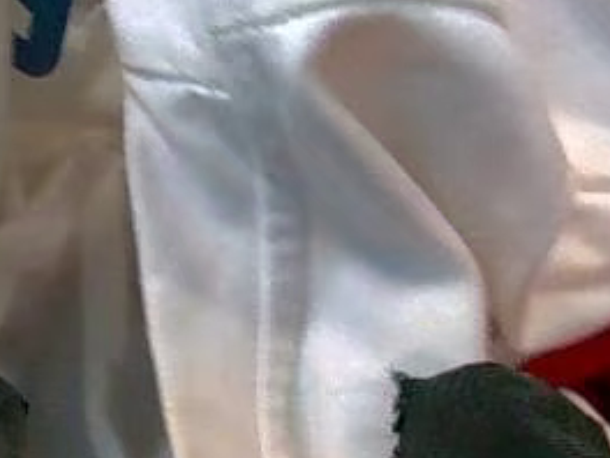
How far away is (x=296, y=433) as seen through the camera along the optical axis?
131 mm

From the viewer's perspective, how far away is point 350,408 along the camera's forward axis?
0.417 ft

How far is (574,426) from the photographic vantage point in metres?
0.085

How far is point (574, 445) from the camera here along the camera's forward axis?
8.2 centimetres

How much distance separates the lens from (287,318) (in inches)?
5.34

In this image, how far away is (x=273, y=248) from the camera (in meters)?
0.139

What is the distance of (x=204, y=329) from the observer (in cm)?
13.7

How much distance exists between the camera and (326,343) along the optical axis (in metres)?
0.129
